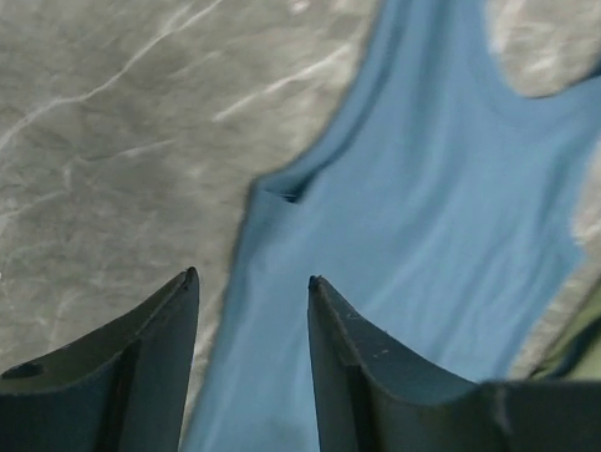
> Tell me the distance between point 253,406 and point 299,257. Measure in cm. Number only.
10.8
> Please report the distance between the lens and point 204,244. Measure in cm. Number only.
24.9
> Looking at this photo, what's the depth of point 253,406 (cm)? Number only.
31.6
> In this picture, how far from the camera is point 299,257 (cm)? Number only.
28.9
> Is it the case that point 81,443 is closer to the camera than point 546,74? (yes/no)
Yes
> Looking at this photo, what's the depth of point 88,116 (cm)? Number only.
19.4
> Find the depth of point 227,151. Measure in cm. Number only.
23.6
